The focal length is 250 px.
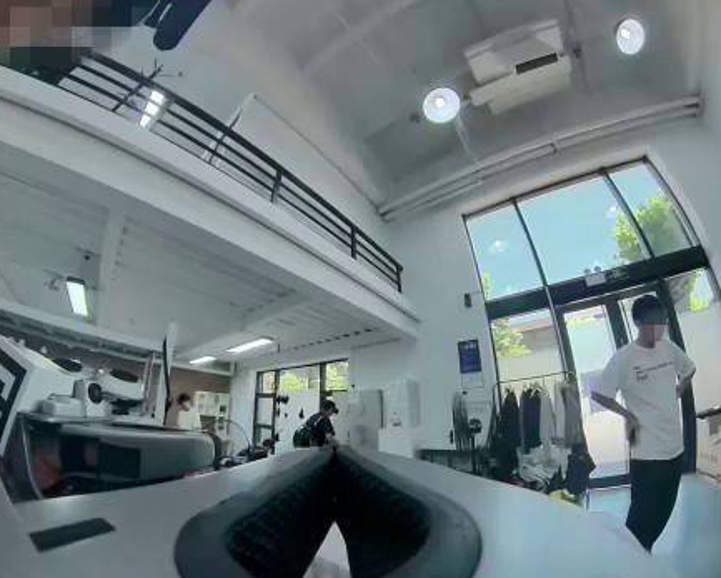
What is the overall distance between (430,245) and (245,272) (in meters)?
3.273

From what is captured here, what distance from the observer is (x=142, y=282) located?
2517mm

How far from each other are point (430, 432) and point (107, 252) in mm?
4612

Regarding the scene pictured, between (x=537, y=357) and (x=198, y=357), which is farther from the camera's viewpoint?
(x=198, y=357)

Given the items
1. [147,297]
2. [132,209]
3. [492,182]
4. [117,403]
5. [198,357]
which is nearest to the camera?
[117,403]

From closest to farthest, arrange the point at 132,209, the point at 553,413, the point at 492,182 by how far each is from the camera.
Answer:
the point at 132,209 → the point at 553,413 → the point at 492,182

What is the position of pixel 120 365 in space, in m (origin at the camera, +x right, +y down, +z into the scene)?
(-5.474, 1.580, 4.128)

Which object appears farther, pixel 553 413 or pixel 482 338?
pixel 482 338

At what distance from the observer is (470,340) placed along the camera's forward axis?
355.6 centimetres

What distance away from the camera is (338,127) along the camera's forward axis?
4.251m

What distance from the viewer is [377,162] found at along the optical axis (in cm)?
503.2

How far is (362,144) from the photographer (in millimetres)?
4694

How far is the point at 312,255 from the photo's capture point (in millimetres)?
2402

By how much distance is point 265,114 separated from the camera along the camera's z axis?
127.01 inches

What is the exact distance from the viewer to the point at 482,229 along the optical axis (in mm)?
4414

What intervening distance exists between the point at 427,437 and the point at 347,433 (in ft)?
4.106

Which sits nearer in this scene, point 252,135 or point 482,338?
point 252,135

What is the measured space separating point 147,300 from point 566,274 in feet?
20.314

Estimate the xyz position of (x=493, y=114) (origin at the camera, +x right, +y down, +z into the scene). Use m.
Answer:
(2.146, -2.845, 3.515)

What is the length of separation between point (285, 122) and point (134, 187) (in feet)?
9.861

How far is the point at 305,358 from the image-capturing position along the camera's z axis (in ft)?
17.710

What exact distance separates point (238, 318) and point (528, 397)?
13.925 feet

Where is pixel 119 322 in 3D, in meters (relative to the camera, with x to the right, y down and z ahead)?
(-4.547, 0.478, 3.535)
